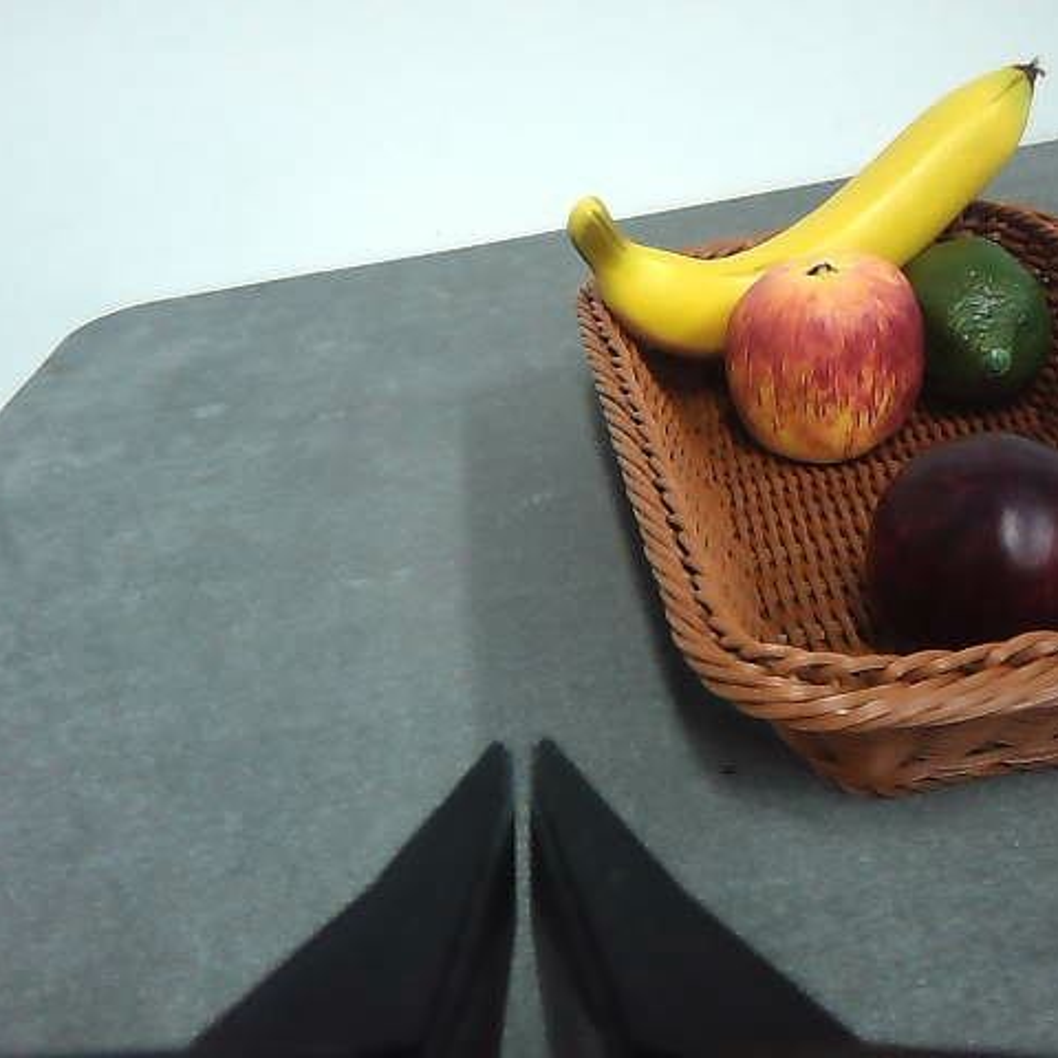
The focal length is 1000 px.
Would you mind estimating how wide the red-and-yellow apple seen at x=825, y=355 is? Approx. 68 mm.
From where the camera stands, is the banana seen at x=838, y=210 or the wicker basket seen at x=948, y=695 closer? The wicker basket.
Estimate the distance that separates the wicker basket seen at x=948, y=695 and the dark green fruit seen at x=979, y=316. Approx. 207 mm.
Along the viewing direction, how far away is the red-and-yellow apple seen at x=825, y=355? Approx. 340 mm.
